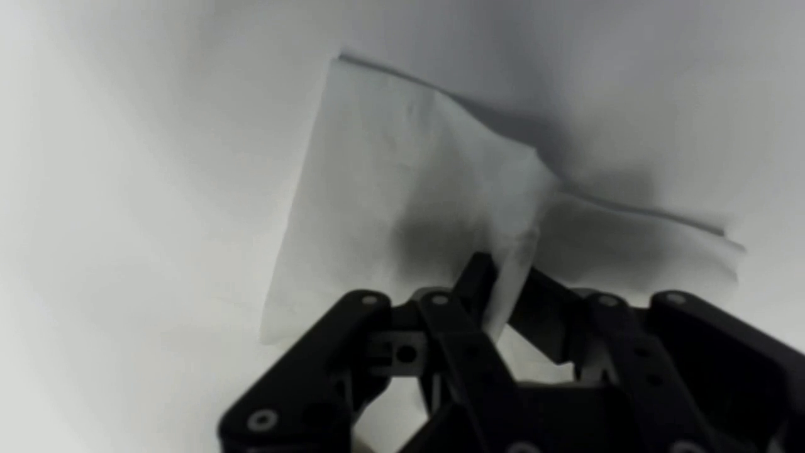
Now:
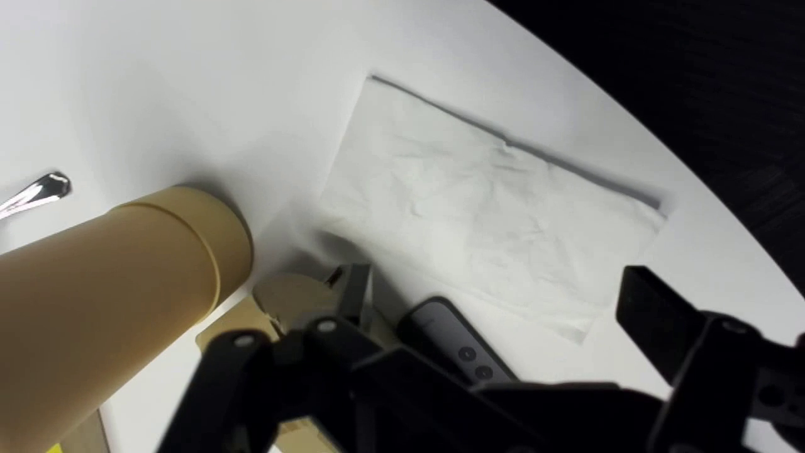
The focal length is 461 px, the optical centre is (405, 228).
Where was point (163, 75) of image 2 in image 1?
[179, 288]
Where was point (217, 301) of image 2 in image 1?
out of view
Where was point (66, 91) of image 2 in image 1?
[24, 362]
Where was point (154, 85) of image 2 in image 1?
[167, 307]
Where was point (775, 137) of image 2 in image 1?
out of view
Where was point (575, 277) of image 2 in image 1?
out of view
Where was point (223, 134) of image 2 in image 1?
hidden
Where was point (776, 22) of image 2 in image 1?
out of view
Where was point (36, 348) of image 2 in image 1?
out of view
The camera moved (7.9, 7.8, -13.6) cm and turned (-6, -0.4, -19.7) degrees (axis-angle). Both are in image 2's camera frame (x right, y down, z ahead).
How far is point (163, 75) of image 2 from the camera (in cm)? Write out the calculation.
In image 1: (179, 288)
Lens distortion: small
With the camera's turn undone = (179, 288) rotated by (6, 0.4, 19.7) degrees = (184, 162)
Disparity in y = 162 - 75 = 87 px
Pixels from centre = 162 - 228 = -66 px
Depth = (focal length * move down - pixels from centre * move ahead) / disparity = (461 * 7.8 - (-66) * (-13.6)) / 87 = (3595.8 - 897.6) / 87 = 2698.2 / 87 = 31.0 cm
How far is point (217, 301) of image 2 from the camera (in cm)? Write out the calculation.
In image 1: out of view, so can't triangulate
Estimated depth: about 31.9 cm
